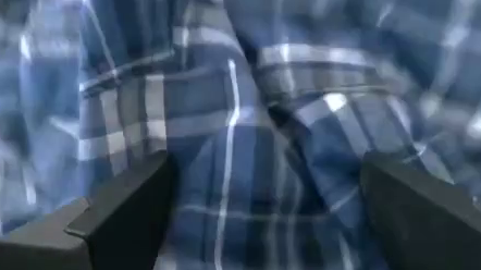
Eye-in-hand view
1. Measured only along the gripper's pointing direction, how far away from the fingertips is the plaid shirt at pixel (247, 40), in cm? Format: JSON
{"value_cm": 2.2}
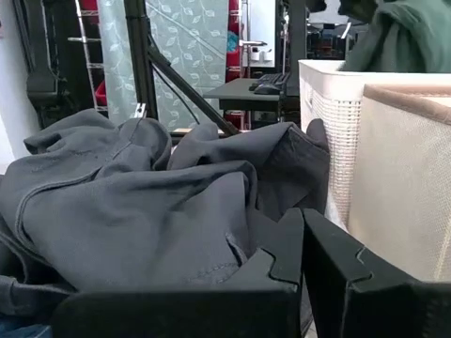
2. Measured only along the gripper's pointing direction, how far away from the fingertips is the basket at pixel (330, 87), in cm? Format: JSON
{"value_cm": 18.6}
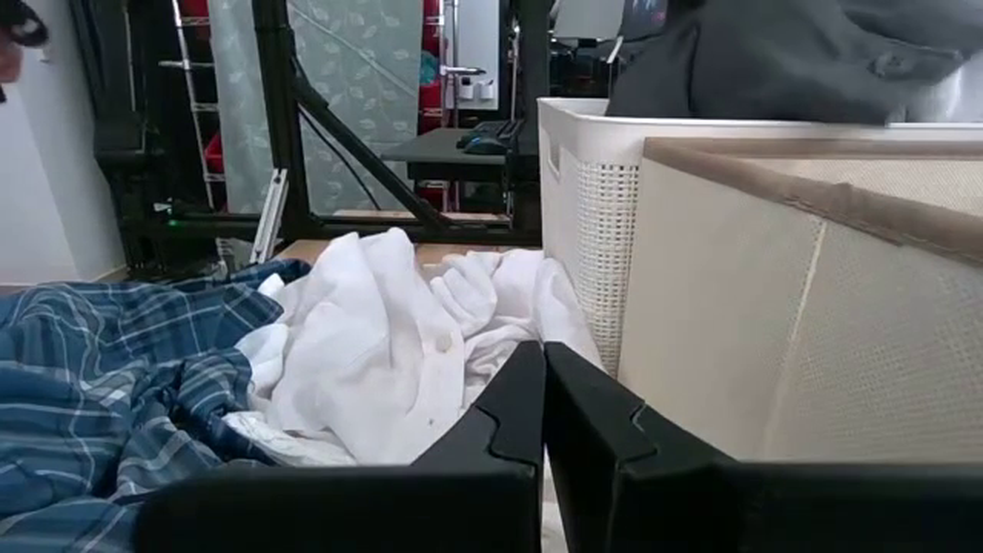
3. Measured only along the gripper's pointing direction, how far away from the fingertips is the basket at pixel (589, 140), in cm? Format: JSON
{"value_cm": 18.6}
